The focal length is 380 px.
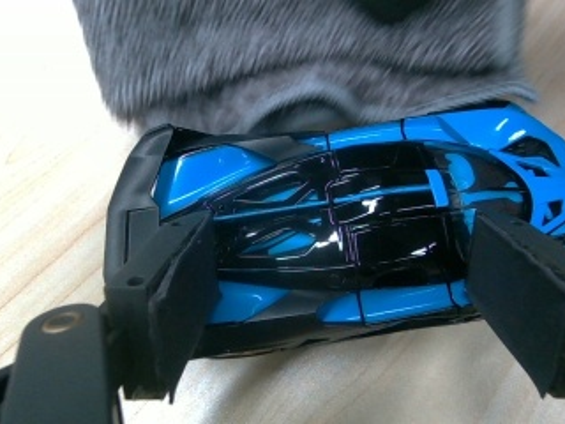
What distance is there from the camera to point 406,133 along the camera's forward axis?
121 mm

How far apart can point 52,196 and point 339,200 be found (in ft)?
0.37

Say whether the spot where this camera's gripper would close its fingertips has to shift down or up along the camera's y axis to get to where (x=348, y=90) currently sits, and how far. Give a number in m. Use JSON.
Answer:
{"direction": "up", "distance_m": 0.048}

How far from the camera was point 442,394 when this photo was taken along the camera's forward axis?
11.1 cm

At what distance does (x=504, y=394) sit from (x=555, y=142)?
0.08 metres

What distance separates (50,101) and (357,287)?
0.504 feet

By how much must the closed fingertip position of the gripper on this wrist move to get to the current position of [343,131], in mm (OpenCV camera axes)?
(3, -33, 12)

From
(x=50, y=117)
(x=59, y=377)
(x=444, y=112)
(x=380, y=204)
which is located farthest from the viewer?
(x=50, y=117)

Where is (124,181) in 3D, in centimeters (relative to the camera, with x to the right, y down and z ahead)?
(-4.4, -0.9, 11.0)

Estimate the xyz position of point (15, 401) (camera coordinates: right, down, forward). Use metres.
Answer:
(-0.034, 0.024, 0.050)

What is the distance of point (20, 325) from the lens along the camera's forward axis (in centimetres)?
13.0

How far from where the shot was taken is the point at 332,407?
112 millimetres

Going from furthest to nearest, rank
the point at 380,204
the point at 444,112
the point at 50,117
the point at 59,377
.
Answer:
1. the point at 50,117
2. the point at 444,112
3. the point at 380,204
4. the point at 59,377

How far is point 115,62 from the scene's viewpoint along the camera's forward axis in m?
0.12

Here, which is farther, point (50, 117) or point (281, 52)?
point (50, 117)

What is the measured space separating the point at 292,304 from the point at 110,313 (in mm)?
47

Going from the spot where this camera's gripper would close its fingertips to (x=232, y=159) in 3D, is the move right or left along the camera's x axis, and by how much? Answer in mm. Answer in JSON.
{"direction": "left", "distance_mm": 32}

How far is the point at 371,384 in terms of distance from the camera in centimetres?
11.3

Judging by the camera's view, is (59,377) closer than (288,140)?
Yes

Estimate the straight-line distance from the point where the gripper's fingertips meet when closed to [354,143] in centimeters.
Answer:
2.8

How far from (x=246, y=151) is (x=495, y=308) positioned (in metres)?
0.08

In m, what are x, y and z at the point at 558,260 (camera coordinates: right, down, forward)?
(0.050, 0.009, 0.066)

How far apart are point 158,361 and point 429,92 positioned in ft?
0.39

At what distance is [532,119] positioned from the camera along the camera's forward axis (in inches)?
4.78

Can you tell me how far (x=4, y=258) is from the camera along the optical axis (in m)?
0.14

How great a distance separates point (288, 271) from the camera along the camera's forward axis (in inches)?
3.99

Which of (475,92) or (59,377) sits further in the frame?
(475,92)
